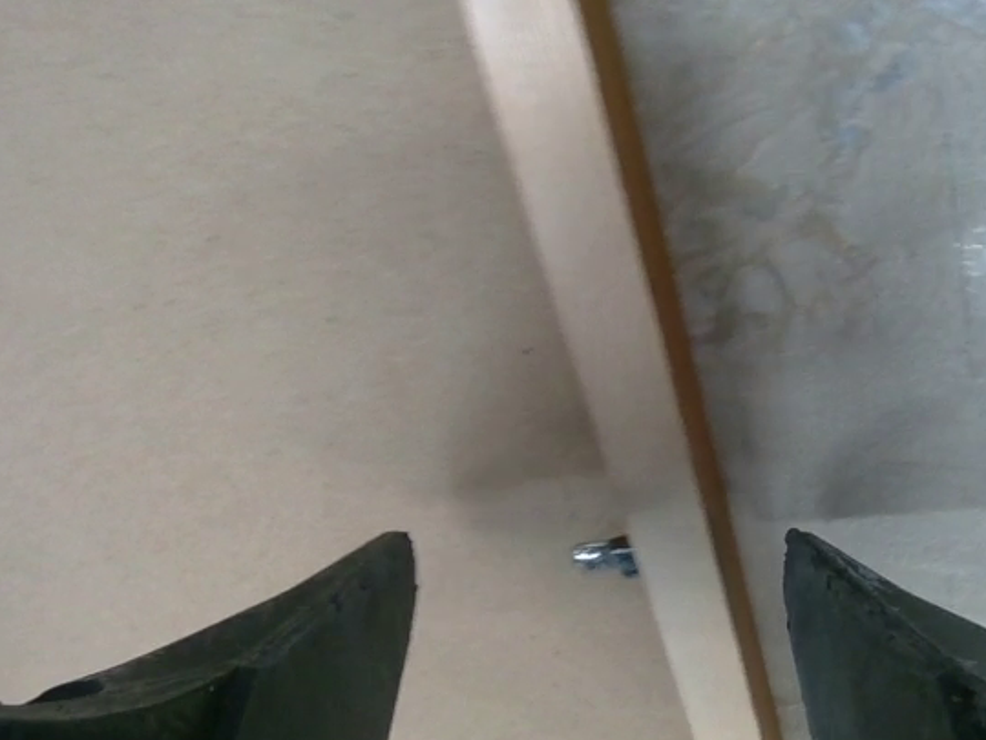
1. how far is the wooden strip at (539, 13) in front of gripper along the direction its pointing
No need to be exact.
Roughly 4 centimeters.
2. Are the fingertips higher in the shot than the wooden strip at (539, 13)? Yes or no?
No.
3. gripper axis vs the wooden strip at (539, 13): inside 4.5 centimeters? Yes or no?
no
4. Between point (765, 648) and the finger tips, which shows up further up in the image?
The finger tips.
